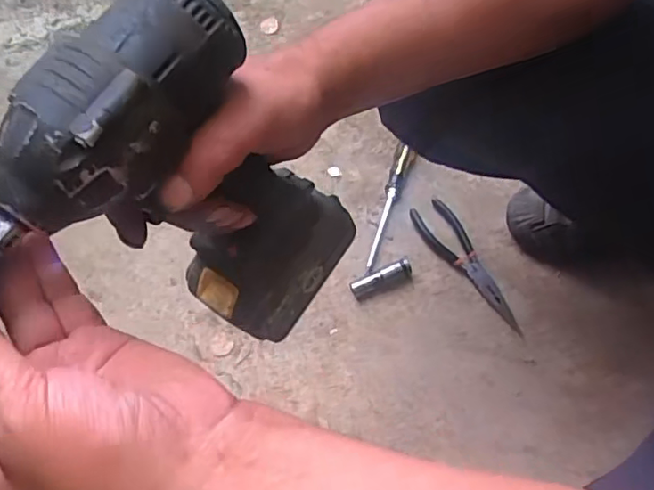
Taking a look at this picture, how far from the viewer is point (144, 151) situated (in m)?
0.25

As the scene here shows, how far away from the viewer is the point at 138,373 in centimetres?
25.1

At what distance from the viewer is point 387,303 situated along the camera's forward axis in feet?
2.38

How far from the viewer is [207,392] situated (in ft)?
0.81

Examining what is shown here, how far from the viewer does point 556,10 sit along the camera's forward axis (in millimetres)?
370

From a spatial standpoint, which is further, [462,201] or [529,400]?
[462,201]

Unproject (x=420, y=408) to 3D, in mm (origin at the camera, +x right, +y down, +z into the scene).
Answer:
(105, 185, 671)

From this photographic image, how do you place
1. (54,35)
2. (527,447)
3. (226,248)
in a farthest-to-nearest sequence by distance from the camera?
(54,35) > (527,447) > (226,248)

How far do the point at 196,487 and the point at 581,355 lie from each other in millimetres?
592

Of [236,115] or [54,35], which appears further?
[54,35]

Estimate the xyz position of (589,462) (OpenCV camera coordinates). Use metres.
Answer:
(0.285, 0.237, 0.643)

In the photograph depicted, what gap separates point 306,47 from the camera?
33.4 centimetres

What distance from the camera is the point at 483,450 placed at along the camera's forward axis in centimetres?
65.6

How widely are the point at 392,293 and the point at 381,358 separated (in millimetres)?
82

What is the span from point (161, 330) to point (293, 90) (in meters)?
0.47

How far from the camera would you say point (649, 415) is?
664mm

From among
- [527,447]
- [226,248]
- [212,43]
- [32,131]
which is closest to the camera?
[32,131]

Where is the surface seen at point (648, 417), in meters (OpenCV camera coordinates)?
(0.360, 0.193, 0.663)

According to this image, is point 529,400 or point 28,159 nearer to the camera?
point 28,159

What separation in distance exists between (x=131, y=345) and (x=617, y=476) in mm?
303

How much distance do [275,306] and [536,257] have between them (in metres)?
0.46

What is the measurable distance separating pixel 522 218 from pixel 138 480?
618mm

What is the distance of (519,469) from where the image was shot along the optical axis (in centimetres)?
65.0
